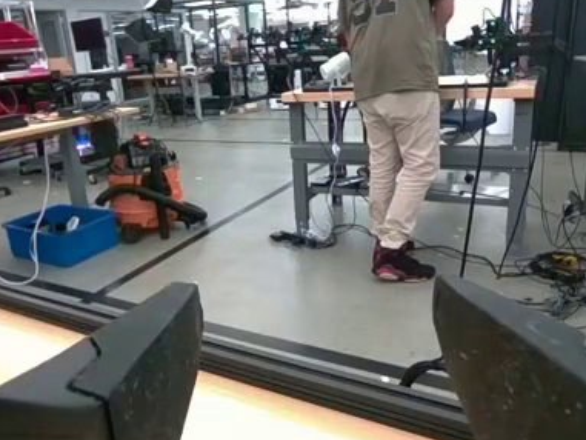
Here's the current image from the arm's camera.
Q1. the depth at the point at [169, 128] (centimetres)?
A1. About 556.7 cm from the camera.

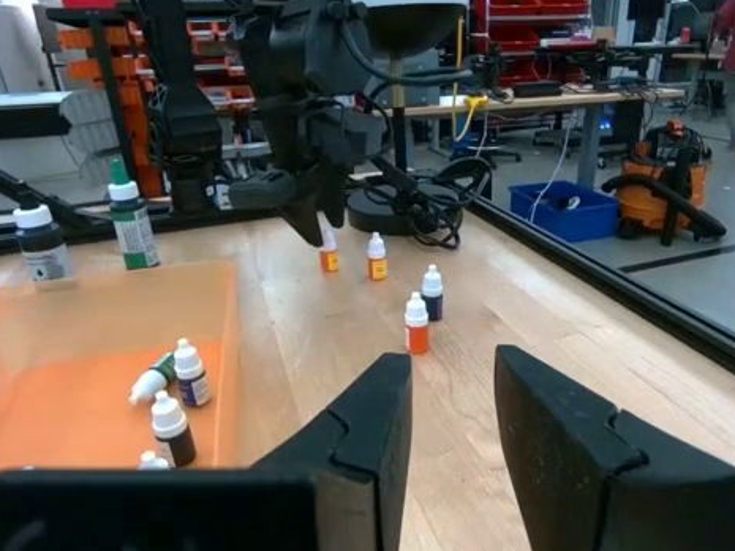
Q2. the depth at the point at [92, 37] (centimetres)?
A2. About 234.2 cm from the camera.

